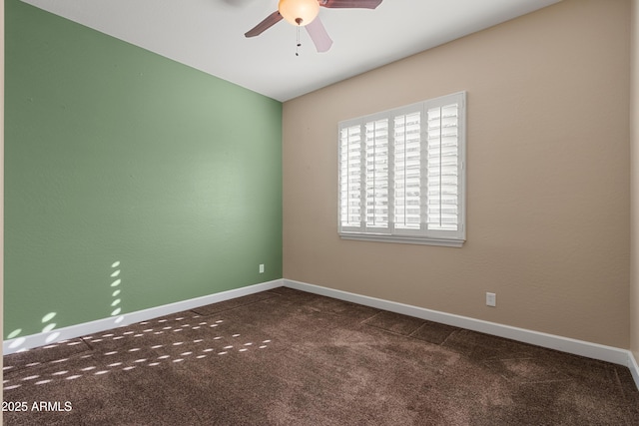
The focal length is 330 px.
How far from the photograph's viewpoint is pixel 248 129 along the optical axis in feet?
14.4

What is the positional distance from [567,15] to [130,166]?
4.10 meters

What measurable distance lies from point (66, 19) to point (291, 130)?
2.66 metres

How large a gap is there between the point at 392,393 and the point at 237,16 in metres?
3.16

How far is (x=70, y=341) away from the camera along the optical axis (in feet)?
9.21

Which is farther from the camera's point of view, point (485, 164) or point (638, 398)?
point (485, 164)

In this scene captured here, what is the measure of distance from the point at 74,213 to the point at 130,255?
2.05 feet

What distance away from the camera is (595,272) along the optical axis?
2512mm

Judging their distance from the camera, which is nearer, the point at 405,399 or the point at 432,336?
the point at 405,399

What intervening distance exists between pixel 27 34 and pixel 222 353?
9.97 feet

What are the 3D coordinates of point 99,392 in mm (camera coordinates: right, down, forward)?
(-1405, 1147, 2080)

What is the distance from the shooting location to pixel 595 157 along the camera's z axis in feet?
8.23

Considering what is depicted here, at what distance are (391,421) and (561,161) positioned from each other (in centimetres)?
237

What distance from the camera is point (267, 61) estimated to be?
359 centimetres

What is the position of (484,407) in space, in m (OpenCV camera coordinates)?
(0.98, 1.16, 1.94)

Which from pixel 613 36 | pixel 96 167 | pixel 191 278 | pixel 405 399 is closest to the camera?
pixel 405 399

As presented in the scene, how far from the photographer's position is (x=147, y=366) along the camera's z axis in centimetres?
240

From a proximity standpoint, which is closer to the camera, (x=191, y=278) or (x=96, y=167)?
(x=96, y=167)

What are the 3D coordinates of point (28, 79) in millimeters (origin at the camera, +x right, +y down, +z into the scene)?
(-2374, -1091, 2658)

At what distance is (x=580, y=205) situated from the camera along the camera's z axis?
8.41ft

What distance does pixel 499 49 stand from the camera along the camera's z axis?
115 inches

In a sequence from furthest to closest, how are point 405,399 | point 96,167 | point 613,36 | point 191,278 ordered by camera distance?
point 191,278 > point 96,167 > point 613,36 > point 405,399

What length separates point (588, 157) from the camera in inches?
99.9
